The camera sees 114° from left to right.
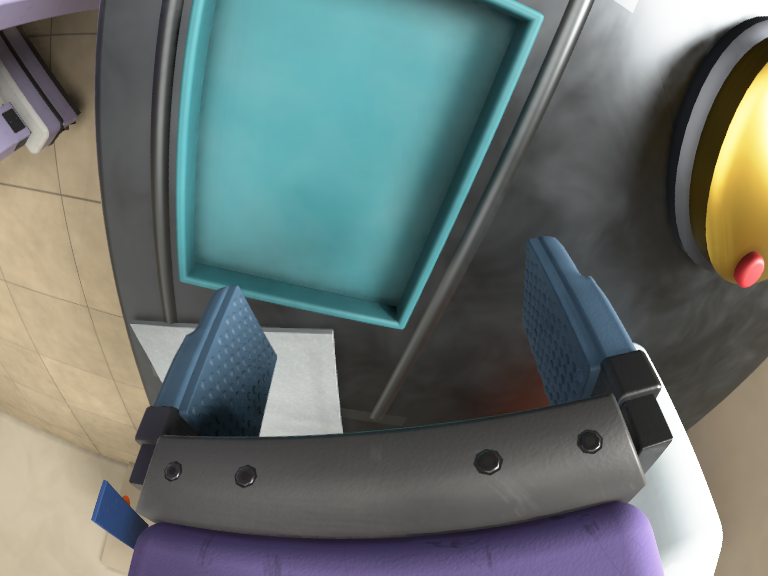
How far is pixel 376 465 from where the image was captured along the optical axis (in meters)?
0.061

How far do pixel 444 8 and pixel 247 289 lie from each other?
0.152 meters

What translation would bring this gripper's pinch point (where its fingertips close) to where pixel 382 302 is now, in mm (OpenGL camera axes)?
(-2, -2, -75)

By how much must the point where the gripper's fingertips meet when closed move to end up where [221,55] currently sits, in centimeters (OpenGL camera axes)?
(-6.4, 9.6, 0.9)

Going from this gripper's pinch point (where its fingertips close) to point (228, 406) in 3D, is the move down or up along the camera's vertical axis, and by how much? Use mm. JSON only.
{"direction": "down", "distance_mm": 30}

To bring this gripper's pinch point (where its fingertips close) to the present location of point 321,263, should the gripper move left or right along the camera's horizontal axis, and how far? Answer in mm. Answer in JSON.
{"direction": "left", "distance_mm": 32}

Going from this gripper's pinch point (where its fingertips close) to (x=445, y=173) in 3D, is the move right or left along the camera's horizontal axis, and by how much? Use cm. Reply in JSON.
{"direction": "right", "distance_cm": 2.5}

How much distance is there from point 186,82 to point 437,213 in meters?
0.118

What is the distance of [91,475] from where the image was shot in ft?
7.380

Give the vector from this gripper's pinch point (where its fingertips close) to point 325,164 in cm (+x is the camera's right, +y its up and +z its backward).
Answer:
(-2.5, 5.8, -2.4)

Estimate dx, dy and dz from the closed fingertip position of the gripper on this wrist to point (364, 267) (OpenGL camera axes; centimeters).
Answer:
(-1.1, 1.6, -6.0)

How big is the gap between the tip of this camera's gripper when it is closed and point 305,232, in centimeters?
6.7

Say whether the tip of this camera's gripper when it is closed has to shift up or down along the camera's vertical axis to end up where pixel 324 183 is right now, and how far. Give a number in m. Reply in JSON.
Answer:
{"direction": "up", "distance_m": 0.051}

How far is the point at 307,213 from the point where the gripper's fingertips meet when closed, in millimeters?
66

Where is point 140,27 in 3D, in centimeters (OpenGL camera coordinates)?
(-11.7, 12.5, -13.0)

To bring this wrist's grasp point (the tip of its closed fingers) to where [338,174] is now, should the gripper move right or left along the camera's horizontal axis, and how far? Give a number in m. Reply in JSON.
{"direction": "left", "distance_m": 0.020}

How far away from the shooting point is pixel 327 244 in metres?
0.182

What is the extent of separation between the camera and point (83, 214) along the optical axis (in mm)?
1032

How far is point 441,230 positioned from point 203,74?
118 millimetres

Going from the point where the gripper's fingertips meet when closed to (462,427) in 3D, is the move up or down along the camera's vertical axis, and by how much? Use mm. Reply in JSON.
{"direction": "down", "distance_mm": 18}
